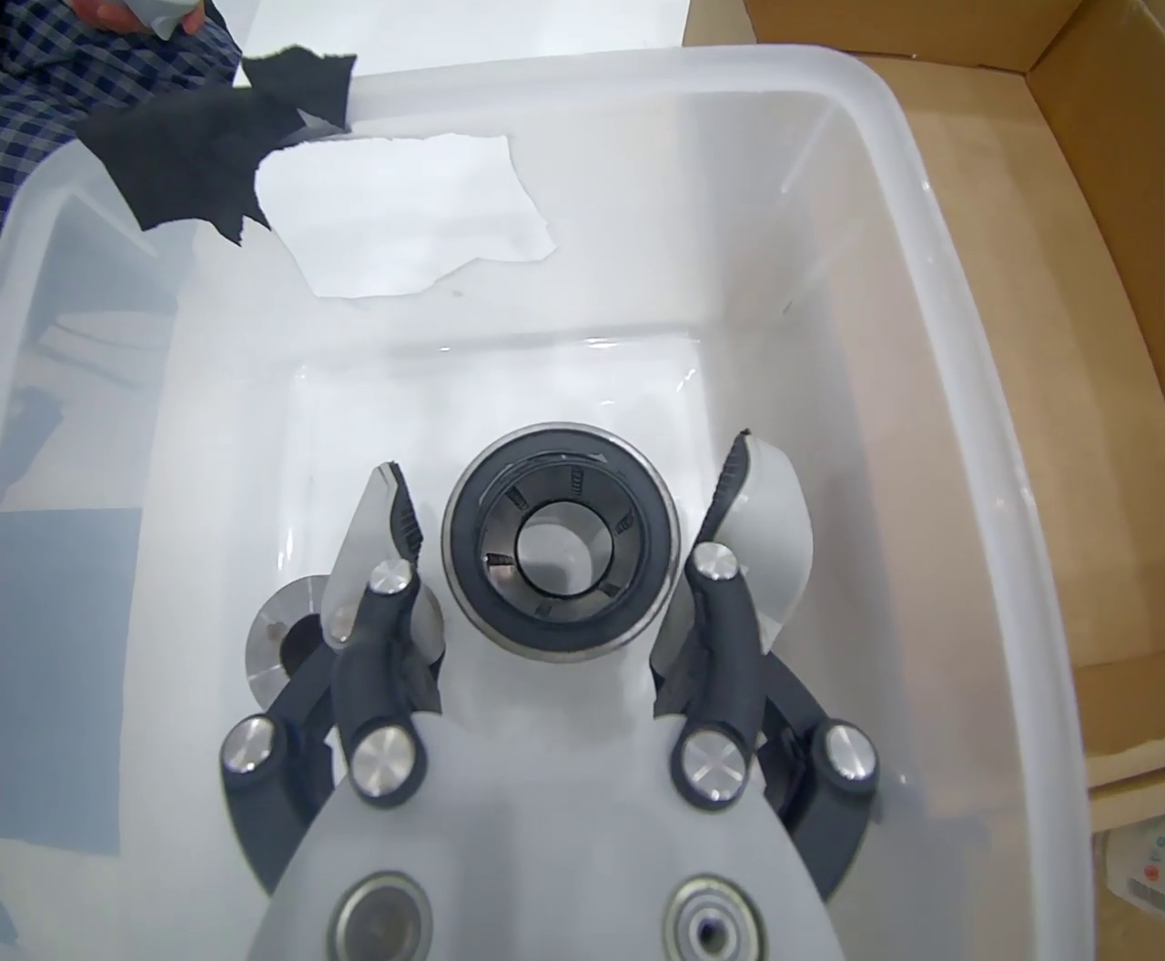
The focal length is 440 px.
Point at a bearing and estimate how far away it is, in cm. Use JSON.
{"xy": [473, 553], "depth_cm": 9.3}
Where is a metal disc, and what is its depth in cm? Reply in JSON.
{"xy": [273, 637], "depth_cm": 10.7}
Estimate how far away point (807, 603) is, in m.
0.122
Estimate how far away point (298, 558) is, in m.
0.164
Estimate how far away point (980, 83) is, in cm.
20.8
